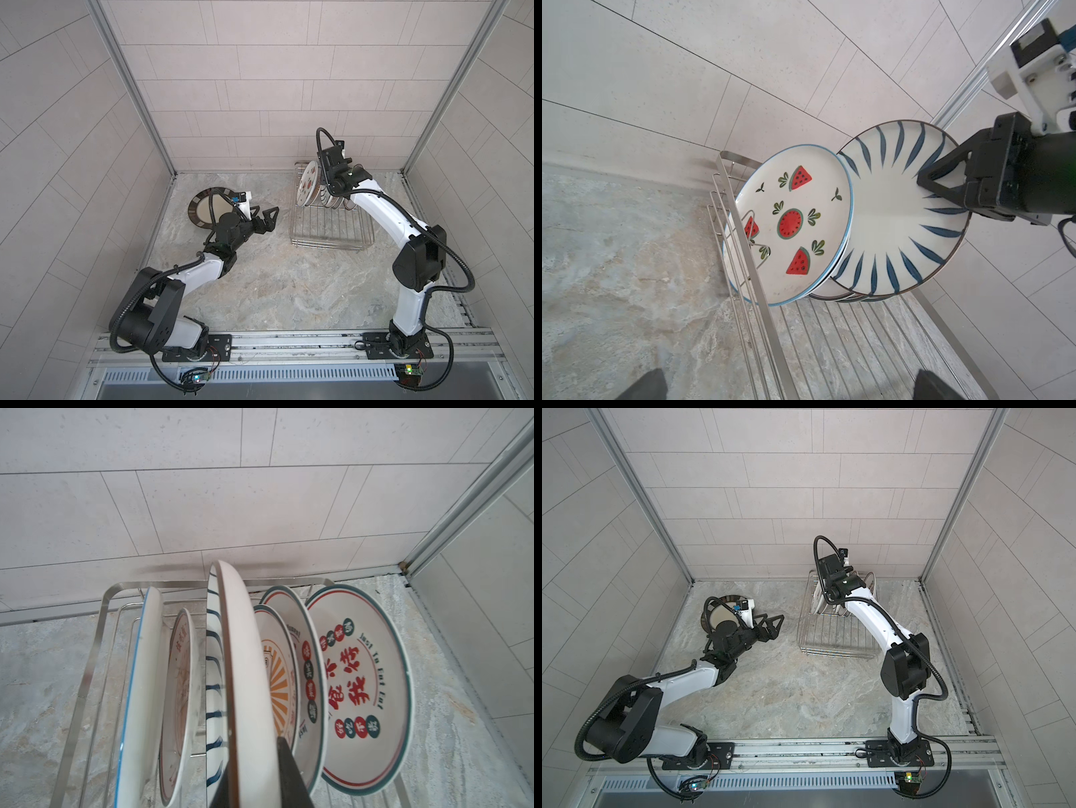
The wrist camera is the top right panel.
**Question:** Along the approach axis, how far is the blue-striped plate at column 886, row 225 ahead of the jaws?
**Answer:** 22.4 centimeters.

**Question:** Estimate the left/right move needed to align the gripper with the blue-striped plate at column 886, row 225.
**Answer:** Something like 12.0 centimeters to the right.

